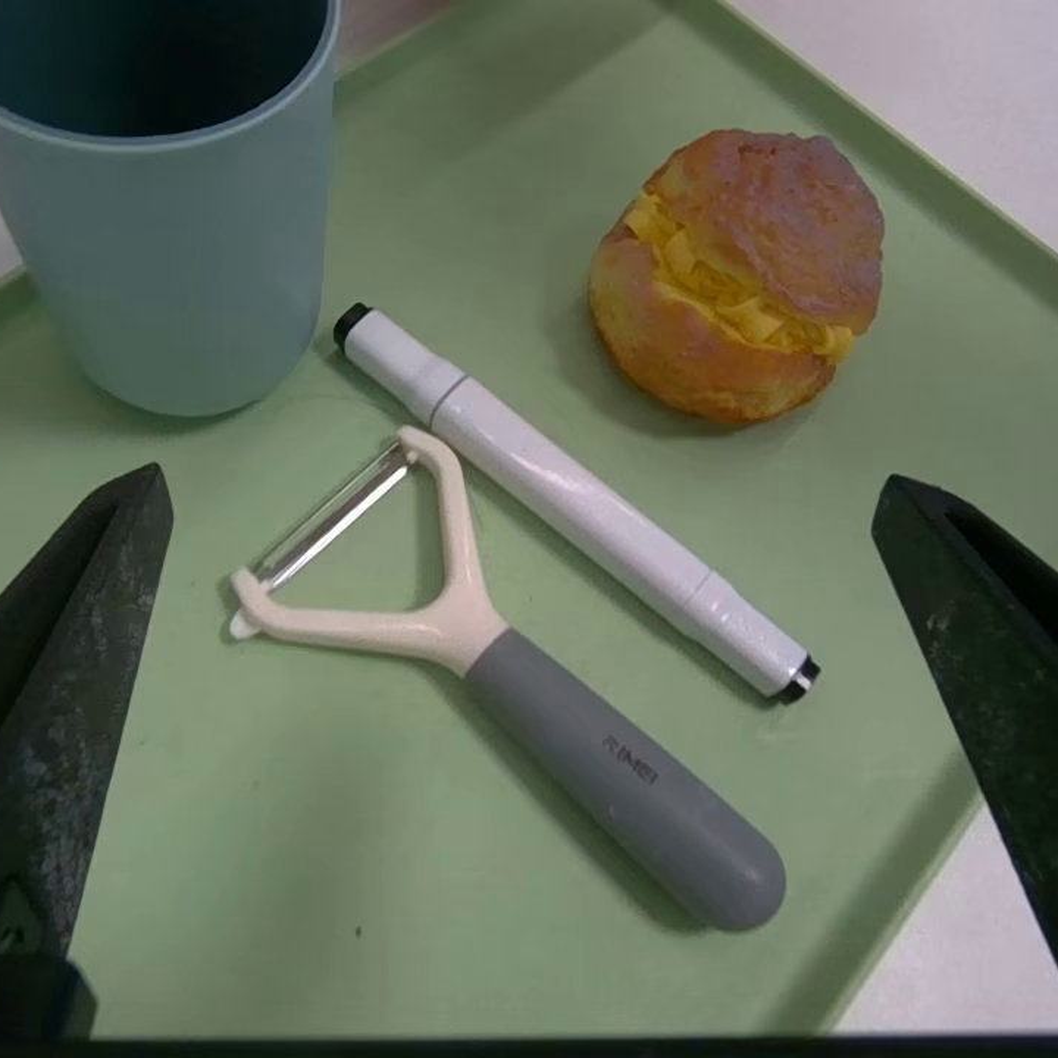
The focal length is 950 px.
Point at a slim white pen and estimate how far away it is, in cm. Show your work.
Location: (445, 398)
Opposite edges: (343, 316), (807, 688)
Span in the image = sqrt((807 - 343)^2 + (688 - 316)^2) = 595 px
Physical span ≈ 15.2 cm
Depth = focal length * physical span / span in the image = 950 * 15.2 / 595 = 24.3 cm
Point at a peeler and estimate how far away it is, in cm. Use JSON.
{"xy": [681, 832], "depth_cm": 20.5}
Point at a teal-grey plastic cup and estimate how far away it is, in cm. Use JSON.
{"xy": [138, 105], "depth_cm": 22.3}
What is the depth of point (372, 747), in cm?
22.4
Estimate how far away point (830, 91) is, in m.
0.320
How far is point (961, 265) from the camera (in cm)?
30.7
